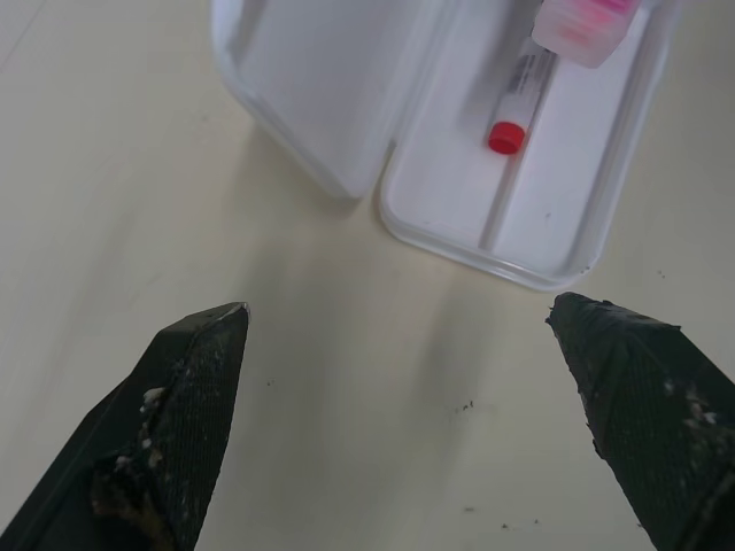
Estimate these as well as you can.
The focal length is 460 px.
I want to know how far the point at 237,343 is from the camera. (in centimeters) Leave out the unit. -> 9.4
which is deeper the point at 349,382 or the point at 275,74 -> point at 349,382
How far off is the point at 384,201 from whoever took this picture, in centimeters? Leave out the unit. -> 18.4
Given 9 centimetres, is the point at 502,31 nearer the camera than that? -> No
